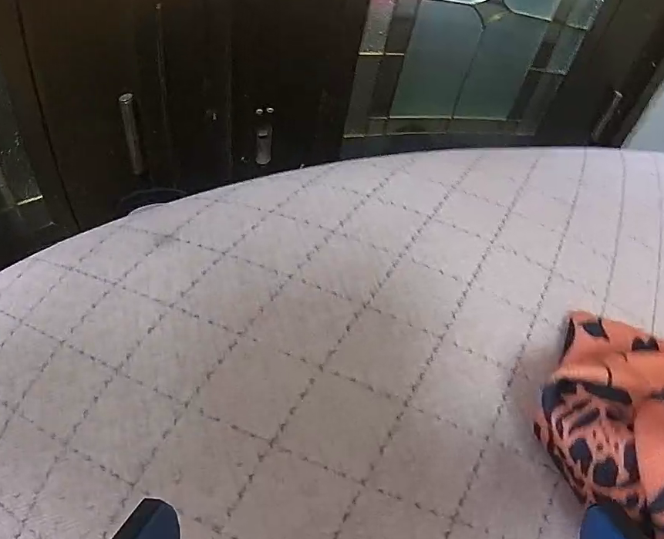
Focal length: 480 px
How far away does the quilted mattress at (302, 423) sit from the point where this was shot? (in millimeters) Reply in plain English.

168 millimeters, roughly.

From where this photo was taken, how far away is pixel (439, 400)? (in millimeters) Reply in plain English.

The depth is 181 millimeters.

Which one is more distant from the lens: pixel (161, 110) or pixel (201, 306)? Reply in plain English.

It would be pixel (161, 110).

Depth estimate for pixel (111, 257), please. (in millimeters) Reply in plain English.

It's 216 millimeters away.

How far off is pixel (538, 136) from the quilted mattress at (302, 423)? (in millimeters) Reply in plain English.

I'd say 802 millimeters.

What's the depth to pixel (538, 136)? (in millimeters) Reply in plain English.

It's roughly 799 millimeters from the lens.

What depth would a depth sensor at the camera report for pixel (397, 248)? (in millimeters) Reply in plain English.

Close to 231 millimeters.

